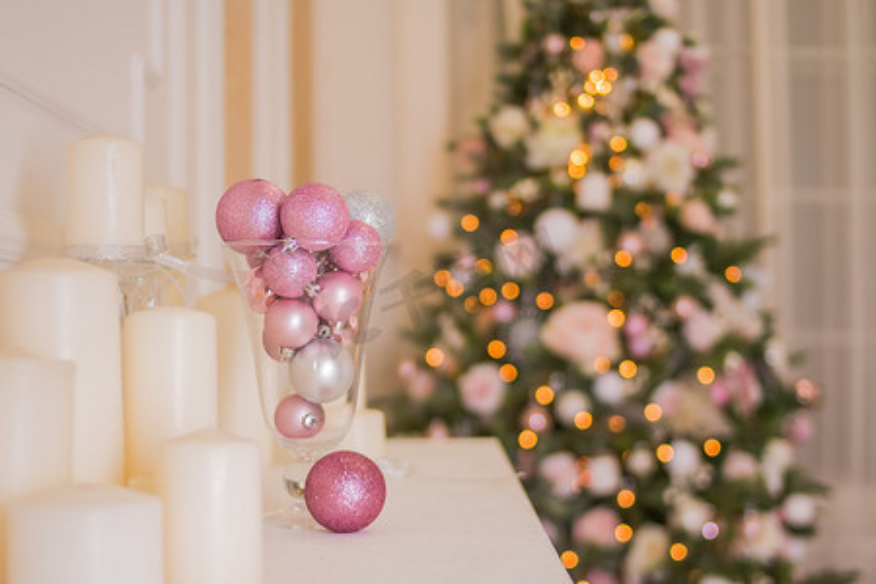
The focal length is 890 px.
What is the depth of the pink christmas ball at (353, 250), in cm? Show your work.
Endpoints: (373, 227), (342, 270)
Physical size ≈ 4.7 cm
Apparent size = √((373 − 342)² + (270 − 227)²) = 53 px
Depth = focal length × physical size ÷ apparent size = 890 × 4.7 ÷ 53 = 78.9 cm
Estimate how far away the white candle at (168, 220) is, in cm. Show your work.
Endpoints: (169, 185), (170, 253)
Physical size ≈ 7.5 cm
Apparent size = √((170 − 169)² + (253 − 185)²) = 68 px
Depth = focal length × physical size ÷ apparent size = 890 × 7.5 ÷ 68 = 98.2 cm
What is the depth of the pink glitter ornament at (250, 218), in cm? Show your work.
Endpoints: (250, 179), (250, 250)
Physical size ≈ 6.3 cm
Apparent size = 250 − 179 = 71 px
Depth = focal length × physical size ÷ apparent size = 890 × 6.3 ÷ 71 = 79.0 cm
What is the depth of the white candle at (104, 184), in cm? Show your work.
Endpoints: (103, 135), (103, 246)
Physical size ≈ 9.2 cm
Apparent size = 246 − 135 = 111 px
Depth = focal length × physical size ÷ apparent size = 890 × 9.2 ÷ 111 = 73.8 cm
